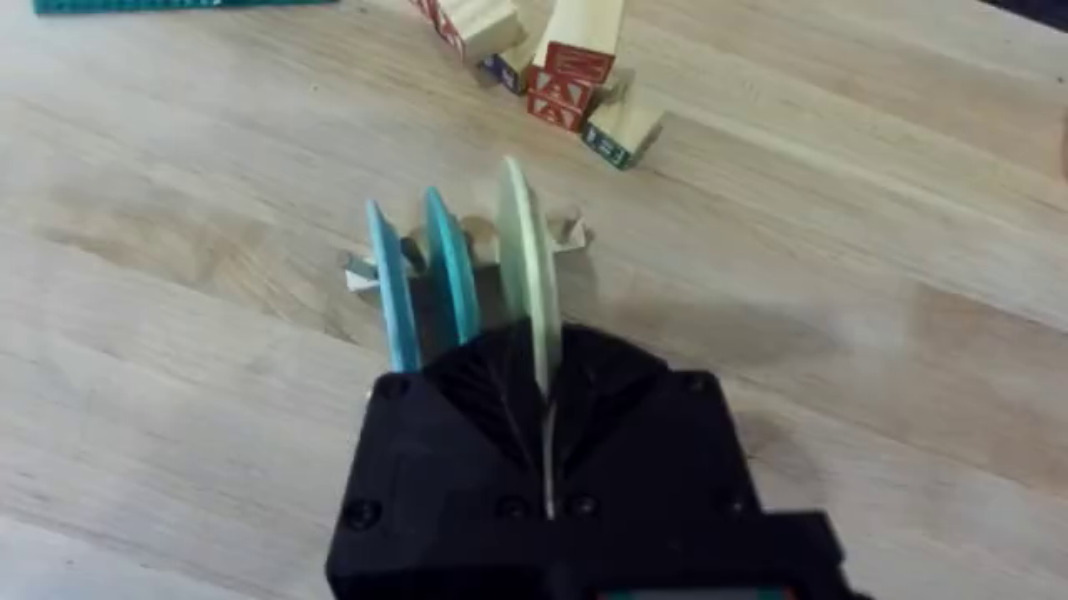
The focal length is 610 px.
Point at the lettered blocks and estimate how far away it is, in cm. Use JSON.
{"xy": [559, 69], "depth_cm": 27.9}
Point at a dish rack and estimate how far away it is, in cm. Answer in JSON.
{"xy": [571, 235], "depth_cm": 33.6}
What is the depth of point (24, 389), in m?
0.312
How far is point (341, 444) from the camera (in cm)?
32.1
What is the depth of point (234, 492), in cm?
31.5
